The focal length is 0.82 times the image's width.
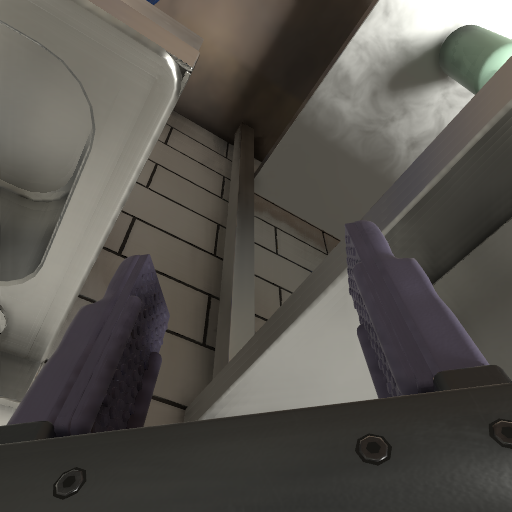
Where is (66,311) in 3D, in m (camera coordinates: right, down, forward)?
(-0.178, 0.052, 0.397)

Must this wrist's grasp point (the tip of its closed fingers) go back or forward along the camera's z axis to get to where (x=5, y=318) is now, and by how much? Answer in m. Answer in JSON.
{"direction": "forward", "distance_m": 0.244}

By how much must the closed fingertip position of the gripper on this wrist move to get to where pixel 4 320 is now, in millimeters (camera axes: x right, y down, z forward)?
(-236, 55, 245)

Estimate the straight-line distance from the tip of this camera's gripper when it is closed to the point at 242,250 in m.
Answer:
0.557

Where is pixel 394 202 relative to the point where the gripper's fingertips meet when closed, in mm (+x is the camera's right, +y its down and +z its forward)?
(105, -46, 163)

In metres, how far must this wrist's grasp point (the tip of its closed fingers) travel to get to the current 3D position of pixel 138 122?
0.184

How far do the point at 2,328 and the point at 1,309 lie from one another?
0.081 feet

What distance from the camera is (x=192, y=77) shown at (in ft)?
3.610

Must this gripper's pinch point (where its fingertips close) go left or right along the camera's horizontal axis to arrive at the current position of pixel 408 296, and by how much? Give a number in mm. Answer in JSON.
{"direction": "right", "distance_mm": 38}

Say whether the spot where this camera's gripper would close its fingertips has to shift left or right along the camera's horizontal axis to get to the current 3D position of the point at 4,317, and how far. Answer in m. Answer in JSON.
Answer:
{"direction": "left", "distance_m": 0.235}

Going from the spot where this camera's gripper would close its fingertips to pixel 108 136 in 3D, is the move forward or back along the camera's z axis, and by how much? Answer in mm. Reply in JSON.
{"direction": "forward", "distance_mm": 141}

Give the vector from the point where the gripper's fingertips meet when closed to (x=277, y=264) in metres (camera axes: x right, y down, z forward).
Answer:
(0.046, 0.012, 0.729)

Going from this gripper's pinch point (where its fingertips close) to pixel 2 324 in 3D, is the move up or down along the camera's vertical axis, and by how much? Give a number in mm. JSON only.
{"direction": "down", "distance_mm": 59}

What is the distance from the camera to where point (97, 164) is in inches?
12.10

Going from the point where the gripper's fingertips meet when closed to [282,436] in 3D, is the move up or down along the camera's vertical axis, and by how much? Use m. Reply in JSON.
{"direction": "down", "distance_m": 0.020}

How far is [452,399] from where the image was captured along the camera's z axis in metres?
0.062

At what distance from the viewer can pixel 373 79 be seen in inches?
32.25

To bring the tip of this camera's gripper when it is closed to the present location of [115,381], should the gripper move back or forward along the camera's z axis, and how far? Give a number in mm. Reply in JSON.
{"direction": "back", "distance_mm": 46}
